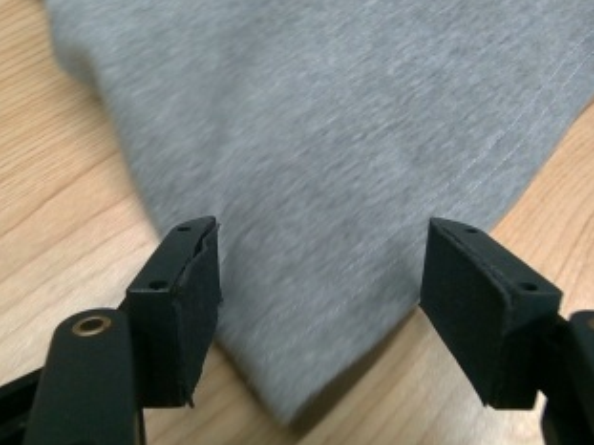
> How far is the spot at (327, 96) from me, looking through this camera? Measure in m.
0.12 m
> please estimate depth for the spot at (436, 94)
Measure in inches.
5 in
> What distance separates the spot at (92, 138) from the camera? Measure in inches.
5 in
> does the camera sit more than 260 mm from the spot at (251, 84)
nope
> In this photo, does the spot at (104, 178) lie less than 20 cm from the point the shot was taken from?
yep
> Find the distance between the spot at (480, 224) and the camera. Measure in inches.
4 in
